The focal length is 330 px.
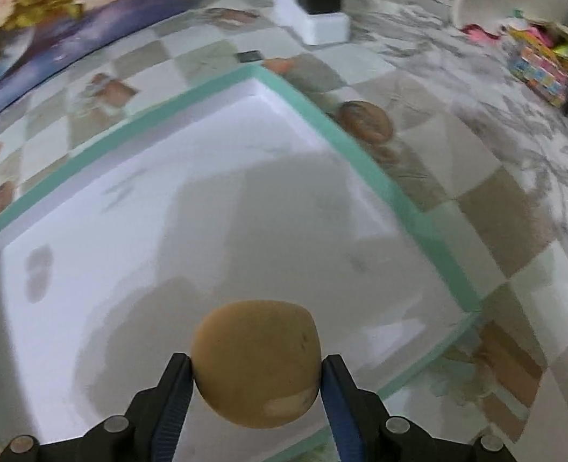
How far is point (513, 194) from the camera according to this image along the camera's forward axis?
0.661ft

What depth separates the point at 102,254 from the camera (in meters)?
0.195

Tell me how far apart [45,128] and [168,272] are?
0.246 meters

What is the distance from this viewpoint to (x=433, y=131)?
235mm

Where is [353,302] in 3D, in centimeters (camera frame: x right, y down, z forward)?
(3.8, 3.8, 17.4)

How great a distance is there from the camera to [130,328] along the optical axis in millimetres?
171

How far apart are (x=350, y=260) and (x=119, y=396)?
0.154 meters

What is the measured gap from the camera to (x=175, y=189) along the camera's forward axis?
0.215m

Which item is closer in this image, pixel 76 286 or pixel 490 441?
pixel 490 441

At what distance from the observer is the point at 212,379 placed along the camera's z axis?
0.337ft

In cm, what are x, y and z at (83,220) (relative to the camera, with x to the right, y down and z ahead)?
(-14.4, -1.2, 20.8)

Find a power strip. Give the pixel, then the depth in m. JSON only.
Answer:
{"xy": [326, 29], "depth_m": 0.293}

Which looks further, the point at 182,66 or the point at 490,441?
the point at 182,66

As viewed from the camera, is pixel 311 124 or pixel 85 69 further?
pixel 85 69

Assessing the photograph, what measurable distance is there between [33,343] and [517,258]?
335 millimetres

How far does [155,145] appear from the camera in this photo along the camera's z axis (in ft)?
0.775

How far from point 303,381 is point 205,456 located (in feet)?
0.282

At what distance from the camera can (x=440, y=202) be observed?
0.682 ft

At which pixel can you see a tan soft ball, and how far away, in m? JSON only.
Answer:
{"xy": [256, 362], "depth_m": 0.104}
